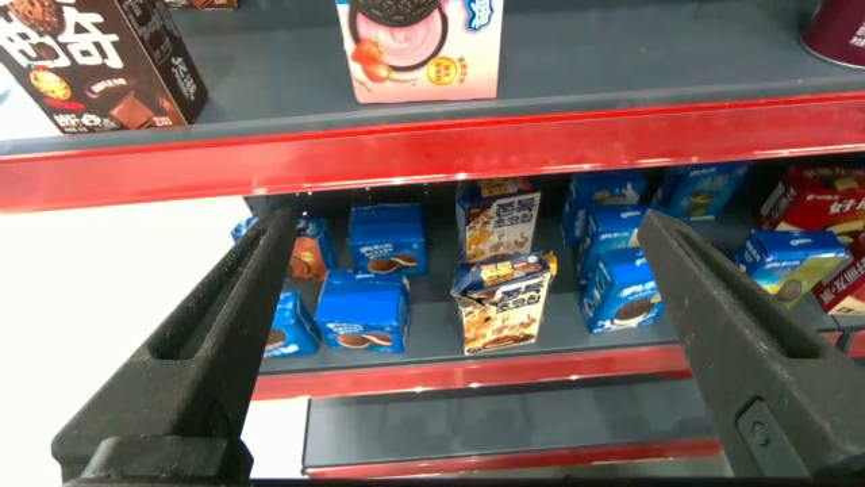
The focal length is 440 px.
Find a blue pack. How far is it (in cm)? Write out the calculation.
Pixel: (361, 313)
Edges: (359, 348), (365, 274)
Span in the image = √((365 - 359)² + (348 - 274)²) = 74 px
Real span ≈ 10.2 cm
Distance from the camera = focal length × real span / span in the image = 440 × 10.2 / 74 = 60.6 cm
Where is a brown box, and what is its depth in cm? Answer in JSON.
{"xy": [95, 54], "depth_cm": 24.5}
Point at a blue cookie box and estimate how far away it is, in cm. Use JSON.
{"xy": [623, 284], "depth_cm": 53.0}
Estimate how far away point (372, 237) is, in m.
0.629
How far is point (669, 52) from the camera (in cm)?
31.6
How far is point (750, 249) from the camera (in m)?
0.578
